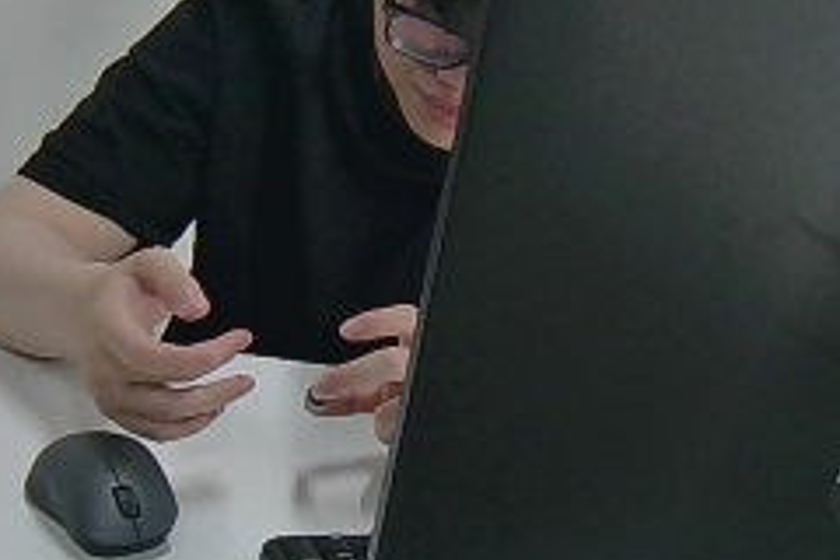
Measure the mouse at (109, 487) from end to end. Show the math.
Physical span ≈ 6.6 cm
Edge pixels: (65, 533), (149, 448)
Apparent span = √((149 − 65)² + (533 − 448)²) = 120 px
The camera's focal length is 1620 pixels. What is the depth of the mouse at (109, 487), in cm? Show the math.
Distance from the camera = focal length × physical span / apparent span = 1620 × 6.6 / 120 = 89.1 cm
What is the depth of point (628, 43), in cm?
49.6
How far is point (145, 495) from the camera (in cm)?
87.3
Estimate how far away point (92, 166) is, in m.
1.19
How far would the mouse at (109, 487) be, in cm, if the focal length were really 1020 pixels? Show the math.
Distance from the camera = focal length × physical span / apparent span = 1020 × 6.6 / 120 = 56.1 cm
